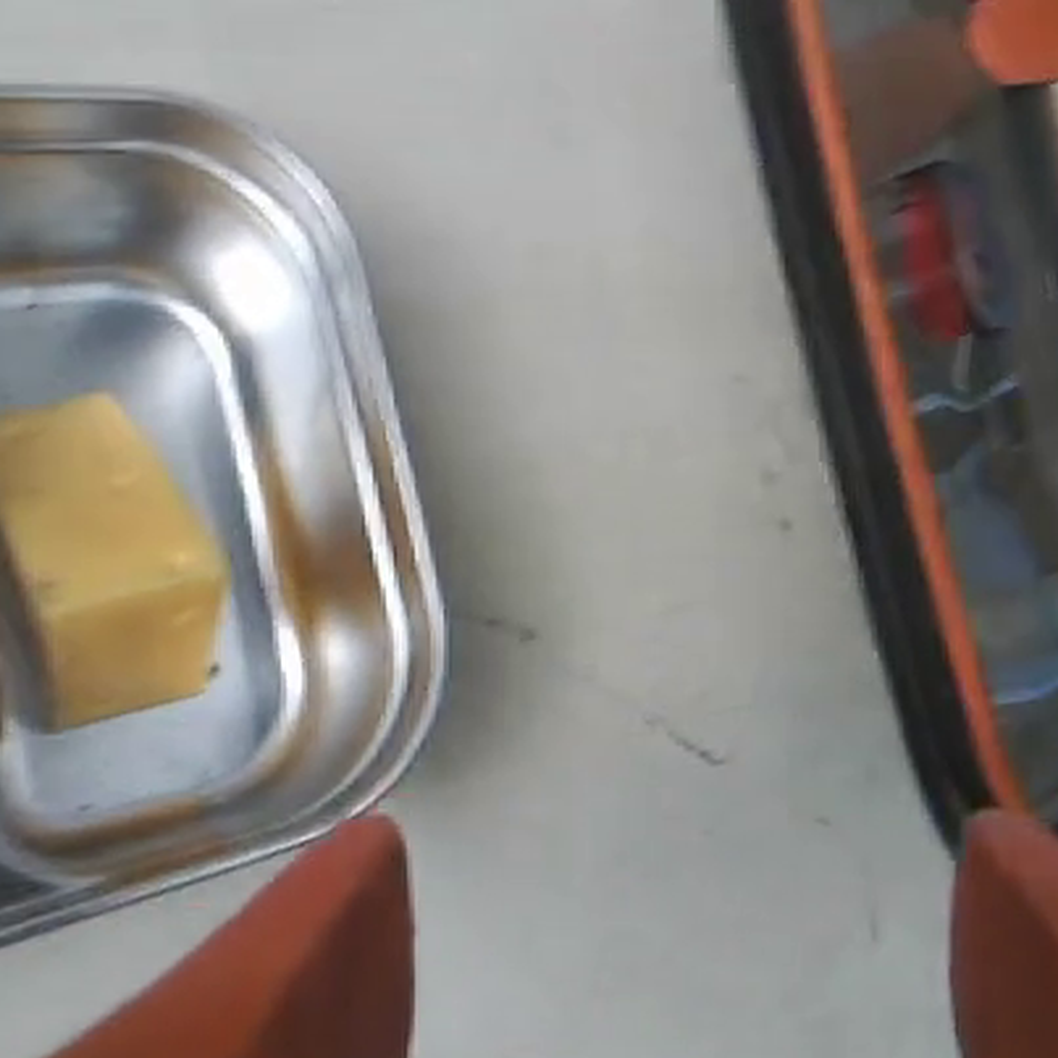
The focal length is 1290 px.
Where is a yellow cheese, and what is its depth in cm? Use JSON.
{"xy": [114, 563], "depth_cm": 25.8}
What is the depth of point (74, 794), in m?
0.28
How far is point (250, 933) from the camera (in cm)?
9.3
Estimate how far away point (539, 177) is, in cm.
37.4
